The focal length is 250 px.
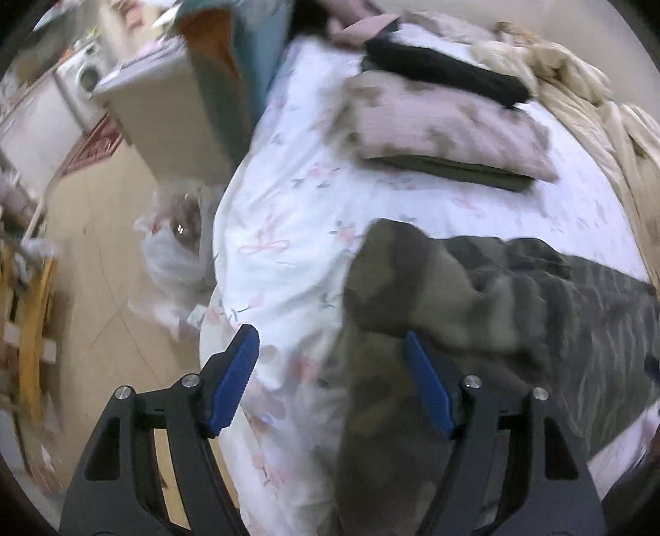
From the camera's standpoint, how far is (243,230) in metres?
0.239

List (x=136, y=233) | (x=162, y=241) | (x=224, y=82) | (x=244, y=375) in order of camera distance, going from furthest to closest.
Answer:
(x=136, y=233), (x=162, y=241), (x=224, y=82), (x=244, y=375)

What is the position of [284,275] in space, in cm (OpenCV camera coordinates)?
(-4.1, 0.8, 21.7)

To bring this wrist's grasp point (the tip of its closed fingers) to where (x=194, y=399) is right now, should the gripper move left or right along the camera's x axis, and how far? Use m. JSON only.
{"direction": "left", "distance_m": 0.043}

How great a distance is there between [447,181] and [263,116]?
0.255m

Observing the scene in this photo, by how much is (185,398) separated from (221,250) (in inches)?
7.82

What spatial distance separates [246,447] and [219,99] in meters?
0.361

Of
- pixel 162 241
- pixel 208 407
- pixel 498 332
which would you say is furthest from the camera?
pixel 162 241

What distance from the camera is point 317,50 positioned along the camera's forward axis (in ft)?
1.511

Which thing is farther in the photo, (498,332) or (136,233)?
(136,233)

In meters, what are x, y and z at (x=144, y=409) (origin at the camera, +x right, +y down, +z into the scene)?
(-0.061, 0.047, 0.056)

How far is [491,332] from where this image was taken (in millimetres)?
135

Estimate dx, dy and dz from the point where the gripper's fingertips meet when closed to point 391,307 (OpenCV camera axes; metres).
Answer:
(0.038, -0.009, 0.025)

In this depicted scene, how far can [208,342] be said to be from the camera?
24.6 centimetres

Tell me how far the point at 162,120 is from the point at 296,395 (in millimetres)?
626

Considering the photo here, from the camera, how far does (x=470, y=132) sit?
10.05 inches

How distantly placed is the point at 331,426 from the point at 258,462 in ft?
0.236

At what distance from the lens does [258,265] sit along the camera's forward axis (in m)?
0.220

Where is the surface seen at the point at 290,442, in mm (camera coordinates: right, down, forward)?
(-29, 123, 144)

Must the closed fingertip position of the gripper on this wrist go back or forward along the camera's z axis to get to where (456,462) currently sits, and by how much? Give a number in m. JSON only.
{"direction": "back", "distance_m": 0.087}

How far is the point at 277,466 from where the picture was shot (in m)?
0.135

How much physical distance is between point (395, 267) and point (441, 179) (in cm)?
20.3

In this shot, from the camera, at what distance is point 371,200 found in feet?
0.886

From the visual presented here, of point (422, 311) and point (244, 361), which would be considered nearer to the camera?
point (244, 361)

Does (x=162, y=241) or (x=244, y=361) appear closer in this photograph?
(x=244, y=361)

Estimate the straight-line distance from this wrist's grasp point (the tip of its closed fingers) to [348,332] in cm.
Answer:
4.4

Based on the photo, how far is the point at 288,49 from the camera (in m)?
0.443
